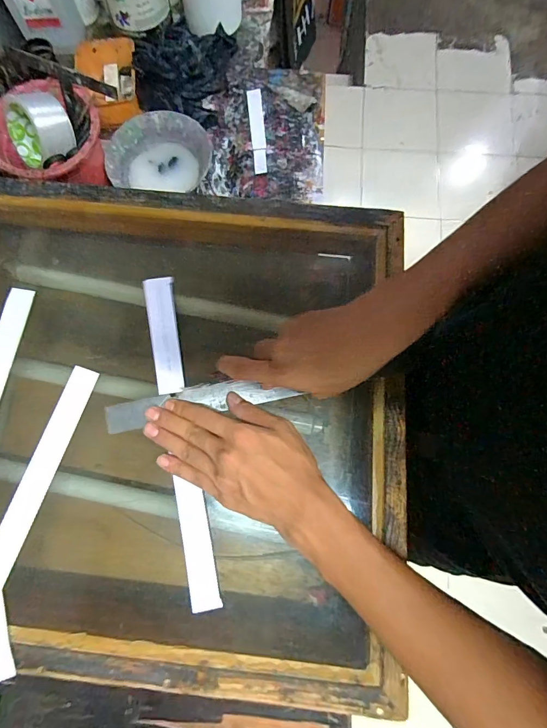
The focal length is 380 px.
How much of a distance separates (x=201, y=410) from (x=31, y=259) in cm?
39.6

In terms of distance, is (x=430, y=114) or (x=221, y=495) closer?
(x=221, y=495)

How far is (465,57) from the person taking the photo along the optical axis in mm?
1618

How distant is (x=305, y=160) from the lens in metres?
0.623

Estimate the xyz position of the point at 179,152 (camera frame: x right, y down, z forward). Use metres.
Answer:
(-0.155, -0.345, 0.585)

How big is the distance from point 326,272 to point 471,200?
5.084 ft

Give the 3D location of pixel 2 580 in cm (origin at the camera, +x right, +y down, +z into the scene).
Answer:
(-25.6, 20.2, 33.7)

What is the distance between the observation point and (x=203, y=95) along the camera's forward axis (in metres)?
0.628

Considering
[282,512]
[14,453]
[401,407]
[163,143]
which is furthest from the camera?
[163,143]

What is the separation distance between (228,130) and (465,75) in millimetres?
1530

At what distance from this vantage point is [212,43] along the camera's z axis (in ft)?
2.058

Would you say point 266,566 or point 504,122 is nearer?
point 266,566

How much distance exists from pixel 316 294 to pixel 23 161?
0.459 m

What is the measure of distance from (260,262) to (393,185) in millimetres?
1408

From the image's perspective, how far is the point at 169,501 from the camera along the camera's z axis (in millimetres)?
458

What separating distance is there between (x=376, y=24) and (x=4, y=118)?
2.193 metres

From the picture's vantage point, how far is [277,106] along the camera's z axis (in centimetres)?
63.9

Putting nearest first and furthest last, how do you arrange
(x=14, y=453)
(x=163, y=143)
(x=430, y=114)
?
(x=14, y=453), (x=163, y=143), (x=430, y=114)

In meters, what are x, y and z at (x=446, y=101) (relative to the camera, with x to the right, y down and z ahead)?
(0.697, -1.087, 1.595)

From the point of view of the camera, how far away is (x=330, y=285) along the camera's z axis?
54.5cm

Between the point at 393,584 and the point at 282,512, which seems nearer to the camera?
the point at 393,584

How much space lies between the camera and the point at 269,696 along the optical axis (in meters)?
0.344

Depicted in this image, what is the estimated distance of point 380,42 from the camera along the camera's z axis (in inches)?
61.98
